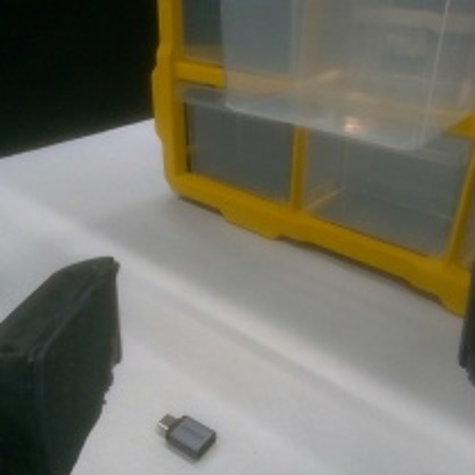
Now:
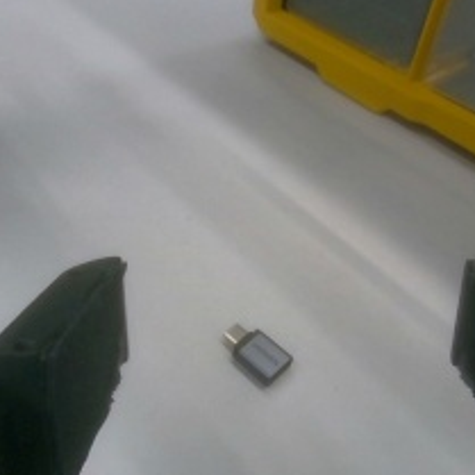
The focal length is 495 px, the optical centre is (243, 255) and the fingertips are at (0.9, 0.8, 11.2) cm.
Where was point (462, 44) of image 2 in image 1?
[328, 180]
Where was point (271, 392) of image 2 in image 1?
[201, 464]
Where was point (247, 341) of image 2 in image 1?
[176, 425]
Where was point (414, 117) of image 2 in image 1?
[301, 237]
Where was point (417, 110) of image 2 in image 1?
[302, 232]
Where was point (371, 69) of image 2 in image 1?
[262, 206]
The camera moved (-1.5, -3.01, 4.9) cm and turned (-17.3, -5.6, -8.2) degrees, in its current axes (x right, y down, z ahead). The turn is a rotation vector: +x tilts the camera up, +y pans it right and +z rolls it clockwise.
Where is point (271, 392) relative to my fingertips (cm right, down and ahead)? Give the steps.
In image 1: (201, 464)
Lens distortion: small
Without the rotation = (201, 464) rotated by (17.3, 5.6, 8.2) degrees = (234, 299)
Shift in y = 299 − 392 = -93 px
Pixels from centre = 299 − 255 = 44 px
Depth = (focal length × move down − pixels from centre × move ahead) ÷ shift = (495 × (-3.01) − 44 × 4.9) ÷ (-93) = (-1489.95 − 215.6) ÷ (-93) = -1705.55 ÷ (-93) = 18.3 cm
Right of the camera = (x − centre x) × depth ÷ focal length = (271 − 243) × 18.3 ÷ 495 = 1.0 cm
Down from the camera = (y − centre y) × depth ÷ focal length = (392 − 255) × 18.3 ÷ 495 = 5.1 cm
Offset = (right, down, depth) − fingertips = (1.0, 5.1, 18.3) − (0.9, 0.8, 11.2) = (0.1, 4.3, 7.1) cm
Between the fingers? no
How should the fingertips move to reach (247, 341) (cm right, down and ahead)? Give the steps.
In image 1: (176, 425)
Lens distortion: small
Without the rotation = (176, 425) rotated by (17.3, 5.6, 8.2) degrees = (215, 262)
Shift in y = 262 − 341 = -79 px
Pixels from centre = 262 − 255 = 7 px
Depth = (focal length × move down − pixels from centre × move ahead) ÷ shift = (495 × (-3.01) − 7 × 4.9) ÷ (-79) = (-1489.95 − 34.3) ÷ (-79) = -1524.25 ÷ (-79) = 19.3 cm
Right of the camera = (x − centre x) × depth ÷ focal length = (247 − 243) × 19.3 ÷ 495 = 0.2 cm
Down from the camera = (y − centre y) × depth ÷ focal length = (341 − 255) × 19.3 ÷ 495 = 3.4 cm
Offset = (right, down, depth) − fingertips = (0.2, 3.4, 19.3) − (0.9, 0.8, 11.2) = (-0.7, 2.6, 8.1) cm
Between the fingers? no
